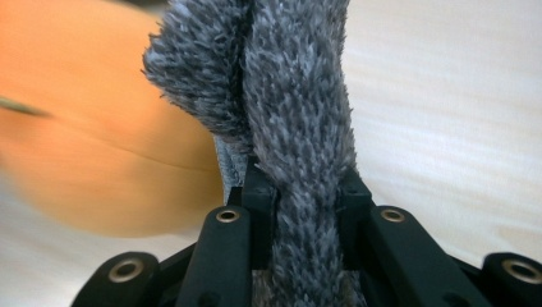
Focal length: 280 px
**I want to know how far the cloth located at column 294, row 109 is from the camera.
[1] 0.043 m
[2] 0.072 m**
2

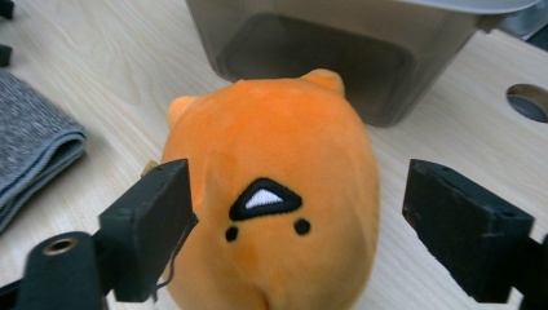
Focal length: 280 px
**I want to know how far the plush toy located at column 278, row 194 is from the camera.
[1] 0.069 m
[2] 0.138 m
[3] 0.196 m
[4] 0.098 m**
4

